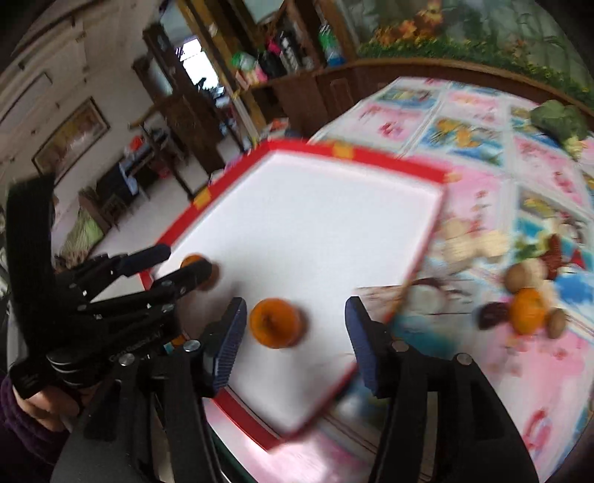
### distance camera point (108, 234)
303.4 centimeters.

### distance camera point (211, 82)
339.3 centimeters.

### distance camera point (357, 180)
23.8 centimeters.

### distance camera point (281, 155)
32.4 centimeters.

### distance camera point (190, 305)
20.6 centimeters.

